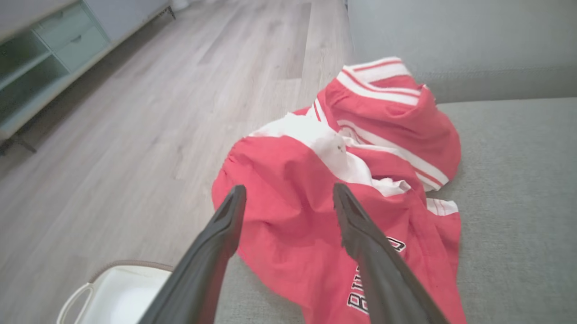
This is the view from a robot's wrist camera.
Q1. Tell me how far into the scene the spot at (134, 133) sits, measured from the camera.
A1. 109.6 cm

Q2. does the camera sit more than 200 cm from the spot at (291, 60)
(Y/N)
A2. N

Q3. Which one is closer to the lens, the spot at (81, 215) or the spot at (417, 201), in this image?
A3. the spot at (417, 201)

Q4. Camera-to-spot at (509, 203) range?
A4. 19.7 cm

Q5. Determine whether the spot at (359, 250) is positioned at a distance of less than 4 cm from the camera. (Y/N)
A5. N

Q6. I want to know how far the spot at (72, 133) is from the camera.
A6. 122.9 cm

Q7. Quick check: how far is the spot at (417, 201) from the spot at (359, 250)?
A7. 13.0 cm

